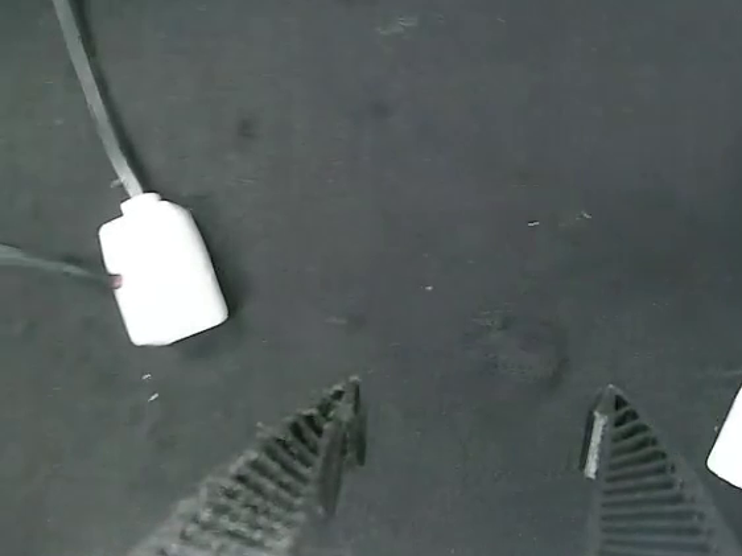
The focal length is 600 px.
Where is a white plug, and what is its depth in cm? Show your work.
Location: (168, 295)
Opposite edges: (134, 197), (183, 337)
Span in pixels = √((183 − 134)² + (337 − 197)²) = 148 px
True span ≈ 5.5 cm
Distance from the camera = focal length × true span / span in pixels = 600 × 5.5 / 148 = 22.3 cm
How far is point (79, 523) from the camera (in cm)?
25.0
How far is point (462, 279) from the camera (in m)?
0.231
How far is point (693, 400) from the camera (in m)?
0.228
